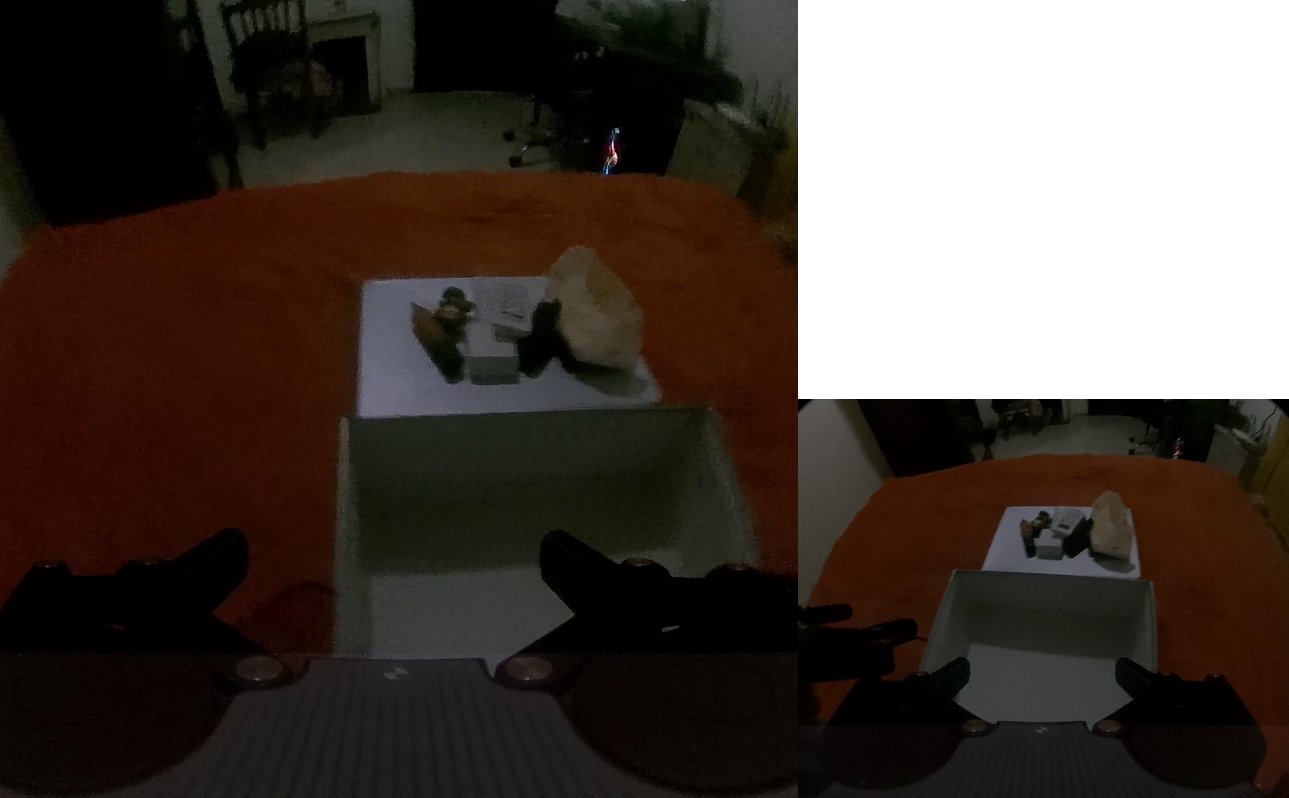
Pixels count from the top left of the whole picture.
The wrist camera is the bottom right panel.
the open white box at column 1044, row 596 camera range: 406 mm
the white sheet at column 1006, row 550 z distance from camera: 525 mm
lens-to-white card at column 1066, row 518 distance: 503 mm
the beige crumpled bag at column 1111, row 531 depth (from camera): 461 mm
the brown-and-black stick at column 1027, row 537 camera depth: 517 mm
